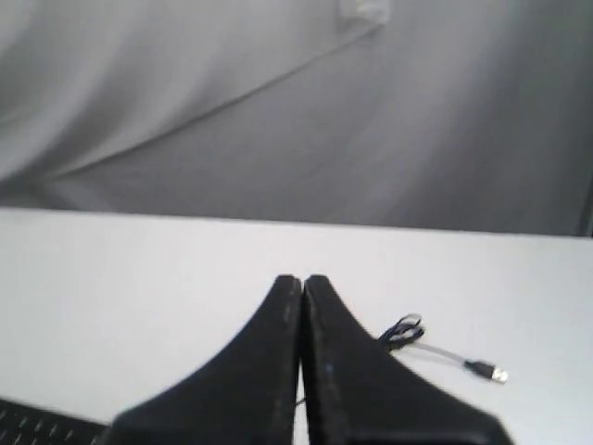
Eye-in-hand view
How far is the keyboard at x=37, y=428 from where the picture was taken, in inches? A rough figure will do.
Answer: 18
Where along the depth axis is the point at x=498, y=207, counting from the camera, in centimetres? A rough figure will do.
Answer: 116
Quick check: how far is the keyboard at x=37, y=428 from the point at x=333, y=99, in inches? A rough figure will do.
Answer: 34
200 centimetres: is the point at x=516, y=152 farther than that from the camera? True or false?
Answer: False.
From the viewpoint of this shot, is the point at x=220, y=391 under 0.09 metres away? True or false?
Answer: True.
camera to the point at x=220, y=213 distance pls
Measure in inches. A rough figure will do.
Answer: 52
